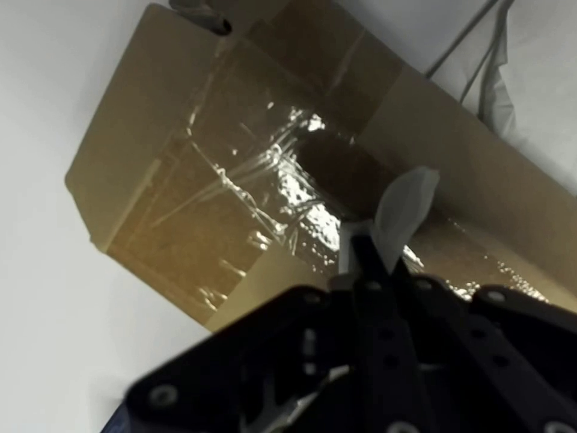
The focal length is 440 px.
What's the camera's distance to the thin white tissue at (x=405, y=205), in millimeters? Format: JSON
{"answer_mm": 154}
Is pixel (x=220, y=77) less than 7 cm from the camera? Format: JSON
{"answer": false}
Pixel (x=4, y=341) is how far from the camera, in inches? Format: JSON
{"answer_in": 12.2}
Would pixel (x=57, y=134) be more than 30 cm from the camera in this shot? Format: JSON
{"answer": false}
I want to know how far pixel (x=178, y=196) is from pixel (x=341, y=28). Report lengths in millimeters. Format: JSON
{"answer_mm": 89}
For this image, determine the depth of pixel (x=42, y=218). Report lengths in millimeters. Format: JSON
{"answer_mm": 256}
